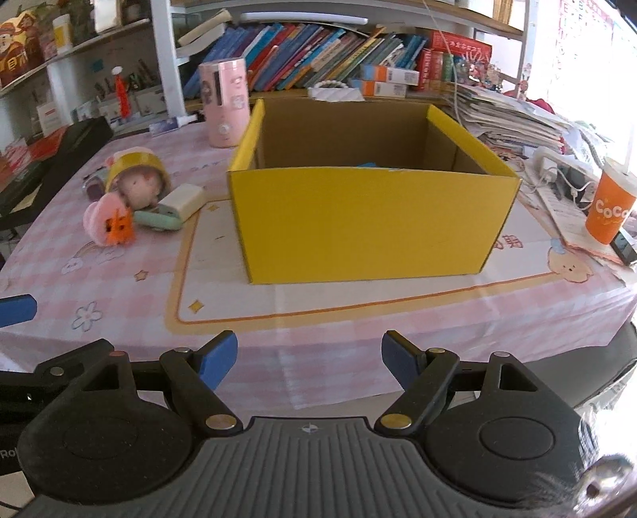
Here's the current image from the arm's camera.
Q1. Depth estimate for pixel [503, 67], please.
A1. Approximately 62.6 centimeters

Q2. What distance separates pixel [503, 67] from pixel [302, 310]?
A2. Approximately 97.6 centimeters

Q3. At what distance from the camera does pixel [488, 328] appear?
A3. Approximately 24.9 centimeters

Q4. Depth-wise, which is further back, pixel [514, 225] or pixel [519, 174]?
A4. Pixel [519, 174]

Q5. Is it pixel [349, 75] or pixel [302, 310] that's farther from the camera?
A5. Pixel [349, 75]

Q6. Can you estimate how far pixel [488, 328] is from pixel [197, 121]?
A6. Approximately 70.9 centimeters

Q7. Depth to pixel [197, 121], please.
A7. Approximately 62.6 centimeters

